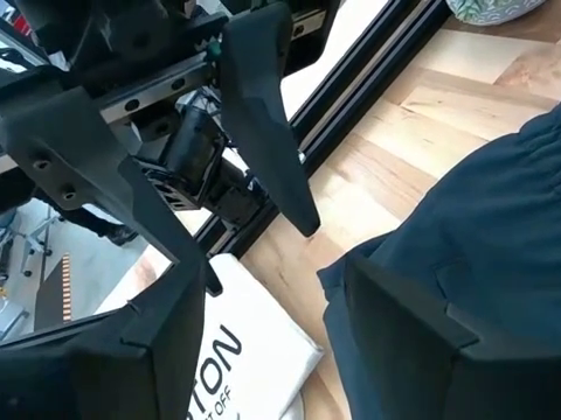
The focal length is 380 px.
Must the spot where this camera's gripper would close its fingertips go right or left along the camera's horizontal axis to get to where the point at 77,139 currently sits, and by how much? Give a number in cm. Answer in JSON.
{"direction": "left", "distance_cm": 6.2}

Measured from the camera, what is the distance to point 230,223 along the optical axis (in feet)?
1.334

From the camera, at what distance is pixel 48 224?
361.0 cm

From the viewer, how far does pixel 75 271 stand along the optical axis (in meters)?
2.720

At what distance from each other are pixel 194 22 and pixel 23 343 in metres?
0.375

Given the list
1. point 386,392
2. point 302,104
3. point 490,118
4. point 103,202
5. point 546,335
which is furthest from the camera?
point 302,104

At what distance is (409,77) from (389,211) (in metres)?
0.148

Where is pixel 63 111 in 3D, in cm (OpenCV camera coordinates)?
(-6.5, -3.0, 10.7)

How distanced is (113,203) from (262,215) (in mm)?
293

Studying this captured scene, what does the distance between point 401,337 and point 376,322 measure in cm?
1.1

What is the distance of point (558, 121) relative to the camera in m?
0.189

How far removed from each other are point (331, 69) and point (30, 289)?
12.242 ft

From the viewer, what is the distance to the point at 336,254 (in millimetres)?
339

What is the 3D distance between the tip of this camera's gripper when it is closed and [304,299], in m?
0.238

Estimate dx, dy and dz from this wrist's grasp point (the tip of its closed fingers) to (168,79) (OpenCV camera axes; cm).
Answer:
(-4.4, -6.9, 3.3)

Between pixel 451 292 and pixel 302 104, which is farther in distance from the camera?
pixel 302 104

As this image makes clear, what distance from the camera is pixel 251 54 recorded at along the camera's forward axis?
135 millimetres

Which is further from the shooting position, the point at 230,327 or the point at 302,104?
the point at 302,104

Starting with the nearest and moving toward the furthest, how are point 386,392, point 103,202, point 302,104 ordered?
point 386,392
point 103,202
point 302,104

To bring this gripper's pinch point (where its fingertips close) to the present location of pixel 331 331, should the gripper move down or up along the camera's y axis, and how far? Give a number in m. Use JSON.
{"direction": "down", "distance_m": 0.062}

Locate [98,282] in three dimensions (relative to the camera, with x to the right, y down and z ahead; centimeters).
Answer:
(-117.2, 47.1, 234.3)

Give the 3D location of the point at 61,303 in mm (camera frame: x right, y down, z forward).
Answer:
(-1590, 684, 2607)

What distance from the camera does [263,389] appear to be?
0.965ft

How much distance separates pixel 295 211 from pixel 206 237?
1.047 feet

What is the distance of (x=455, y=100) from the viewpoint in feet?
1.098

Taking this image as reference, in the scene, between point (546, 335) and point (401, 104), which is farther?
point (401, 104)

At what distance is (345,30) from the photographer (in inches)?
19.17
